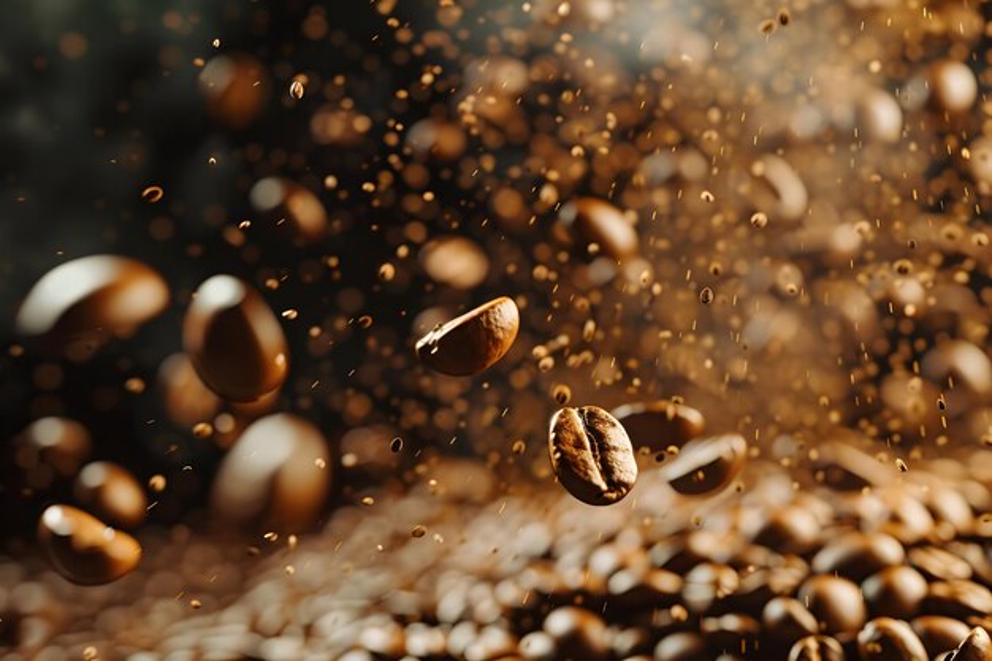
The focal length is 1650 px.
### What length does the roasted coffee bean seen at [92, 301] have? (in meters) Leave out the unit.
0.011

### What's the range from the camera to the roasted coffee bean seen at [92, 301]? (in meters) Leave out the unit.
0.123

